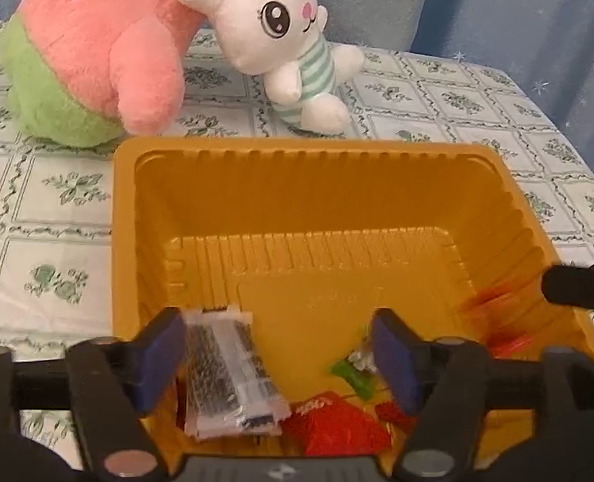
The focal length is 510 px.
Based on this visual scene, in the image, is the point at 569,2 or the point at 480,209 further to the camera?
the point at 569,2

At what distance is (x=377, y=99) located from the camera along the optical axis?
20.46 inches

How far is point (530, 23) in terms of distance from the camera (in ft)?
2.105

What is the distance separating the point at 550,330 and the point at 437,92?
1.184 feet

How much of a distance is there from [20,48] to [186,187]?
0.168 metres

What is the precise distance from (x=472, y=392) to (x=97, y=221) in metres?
0.301

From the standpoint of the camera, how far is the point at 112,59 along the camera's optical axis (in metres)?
0.306

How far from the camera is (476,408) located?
7.8 cm

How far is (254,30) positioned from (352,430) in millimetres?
284

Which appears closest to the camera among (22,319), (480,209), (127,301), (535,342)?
(127,301)

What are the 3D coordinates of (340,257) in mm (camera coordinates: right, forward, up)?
(30, 354, -11)

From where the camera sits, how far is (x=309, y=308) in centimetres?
32.2

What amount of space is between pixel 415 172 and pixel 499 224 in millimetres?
73

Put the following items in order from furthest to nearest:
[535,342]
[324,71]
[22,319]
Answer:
[324,71] → [535,342] → [22,319]

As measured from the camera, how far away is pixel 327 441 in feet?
0.734

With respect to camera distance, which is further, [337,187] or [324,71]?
[324,71]

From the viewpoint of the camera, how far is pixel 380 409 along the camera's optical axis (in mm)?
268

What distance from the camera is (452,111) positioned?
545 mm

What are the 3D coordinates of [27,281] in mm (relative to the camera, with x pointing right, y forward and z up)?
(-167, 285, -28)

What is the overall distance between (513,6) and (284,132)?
0.445 m

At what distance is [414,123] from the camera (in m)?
0.503

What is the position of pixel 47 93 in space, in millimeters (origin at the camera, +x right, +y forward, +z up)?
(-174, 312, 100)

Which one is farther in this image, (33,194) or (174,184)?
(33,194)
